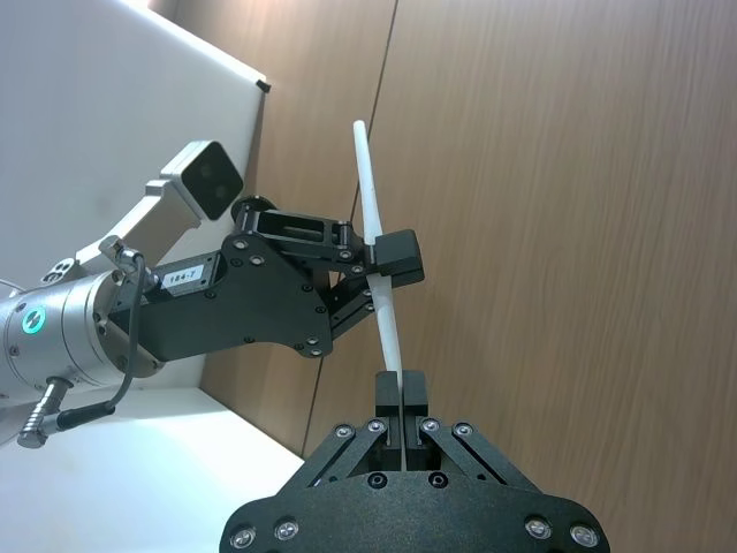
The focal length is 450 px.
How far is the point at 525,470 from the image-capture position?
0.495 m

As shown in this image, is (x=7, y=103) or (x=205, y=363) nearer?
(x=7, y=103)

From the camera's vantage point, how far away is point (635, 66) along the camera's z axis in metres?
0.471

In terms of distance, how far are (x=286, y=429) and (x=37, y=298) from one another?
60.4 centimetres

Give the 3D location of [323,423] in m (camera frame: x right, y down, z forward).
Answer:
(-0.075, 0.231, 0.711)

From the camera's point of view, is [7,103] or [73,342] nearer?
[73,342]

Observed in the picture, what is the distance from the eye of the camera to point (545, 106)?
53.1cm

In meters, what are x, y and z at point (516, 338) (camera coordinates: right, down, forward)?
(0.168, 0.071, 0.520)

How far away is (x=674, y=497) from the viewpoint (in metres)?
0.402

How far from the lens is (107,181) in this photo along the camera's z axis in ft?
2.445

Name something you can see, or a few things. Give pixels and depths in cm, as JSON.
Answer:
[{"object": "small white label", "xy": [187, 274], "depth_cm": 20.5}]

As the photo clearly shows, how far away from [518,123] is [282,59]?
1.815 ft

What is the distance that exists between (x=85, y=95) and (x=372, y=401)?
0.644 metres

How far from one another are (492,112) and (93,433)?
0.718 m

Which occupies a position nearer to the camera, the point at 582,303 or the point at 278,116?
the point at 582,303

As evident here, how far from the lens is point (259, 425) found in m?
0.814

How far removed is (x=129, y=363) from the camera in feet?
0.687

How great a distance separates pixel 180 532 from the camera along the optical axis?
18.94 inches
